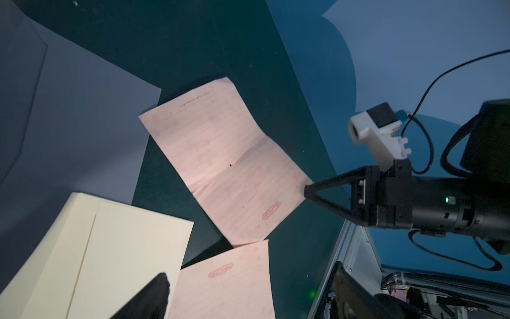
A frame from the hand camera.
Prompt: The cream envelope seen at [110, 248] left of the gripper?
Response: yes

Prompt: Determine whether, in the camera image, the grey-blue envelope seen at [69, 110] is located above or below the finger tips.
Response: above

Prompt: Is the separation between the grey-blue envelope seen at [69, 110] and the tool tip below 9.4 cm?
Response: no

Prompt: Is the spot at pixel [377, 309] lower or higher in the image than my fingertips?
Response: lower

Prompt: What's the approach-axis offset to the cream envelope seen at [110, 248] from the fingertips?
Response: 2.3 in

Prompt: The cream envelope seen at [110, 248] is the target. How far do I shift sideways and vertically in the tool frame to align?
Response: left: 5.2 in and down: 1.9 in

